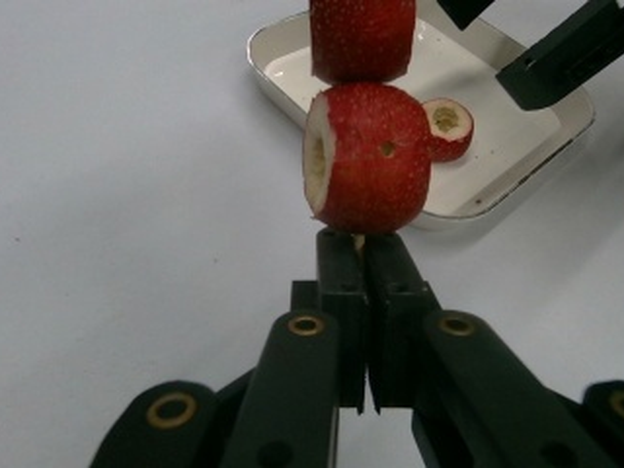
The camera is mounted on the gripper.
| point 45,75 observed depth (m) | 0.209 |
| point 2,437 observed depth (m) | 0.124 |
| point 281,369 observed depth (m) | 0.061 |
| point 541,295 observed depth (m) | 0.177 |
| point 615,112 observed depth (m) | 0.258 |
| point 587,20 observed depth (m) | 0.141 |
